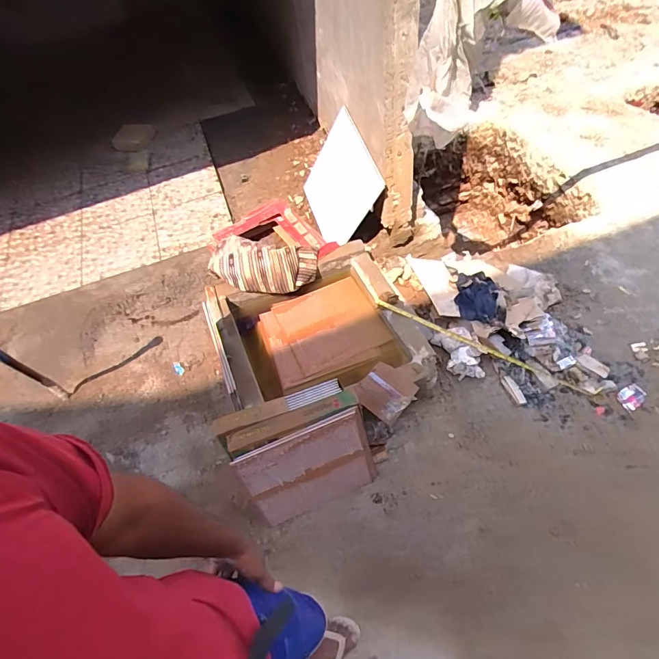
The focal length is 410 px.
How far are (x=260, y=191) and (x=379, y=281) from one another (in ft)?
3.438

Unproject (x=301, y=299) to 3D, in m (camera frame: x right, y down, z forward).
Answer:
(-0.132, -0.139, 1.897)

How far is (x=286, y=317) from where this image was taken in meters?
1.825

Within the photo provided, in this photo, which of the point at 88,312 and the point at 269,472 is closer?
the point at 269,472

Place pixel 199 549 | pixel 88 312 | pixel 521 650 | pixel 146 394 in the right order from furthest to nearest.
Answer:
1. pixel 88 312
2. pixel 146 394
3. pixel 521 650
4. pixel 199 549

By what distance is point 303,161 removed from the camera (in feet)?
8.338

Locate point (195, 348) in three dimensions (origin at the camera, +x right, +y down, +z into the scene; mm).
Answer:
(-645, 91, 1959)

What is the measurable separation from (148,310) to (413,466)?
1504 millimetres

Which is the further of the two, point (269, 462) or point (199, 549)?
point (269, 462)

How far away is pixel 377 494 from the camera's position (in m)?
1.498

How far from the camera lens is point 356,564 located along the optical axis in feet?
4.563

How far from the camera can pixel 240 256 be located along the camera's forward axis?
1.828 metres

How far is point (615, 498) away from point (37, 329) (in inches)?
104.48

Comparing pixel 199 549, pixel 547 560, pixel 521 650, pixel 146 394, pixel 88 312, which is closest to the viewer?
pixel 199 549

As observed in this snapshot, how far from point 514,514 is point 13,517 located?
5.064ft

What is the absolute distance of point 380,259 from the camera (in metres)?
2.158

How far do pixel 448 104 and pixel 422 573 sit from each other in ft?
4.922

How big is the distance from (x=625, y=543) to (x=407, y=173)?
1584 millimetres

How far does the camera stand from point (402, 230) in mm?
2051

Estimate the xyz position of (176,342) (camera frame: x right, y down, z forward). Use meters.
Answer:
(-0.752, 0.066, 2.001)

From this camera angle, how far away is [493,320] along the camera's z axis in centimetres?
178.7

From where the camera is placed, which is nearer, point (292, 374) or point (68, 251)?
point (292, 374)

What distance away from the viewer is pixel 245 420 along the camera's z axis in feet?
4.128
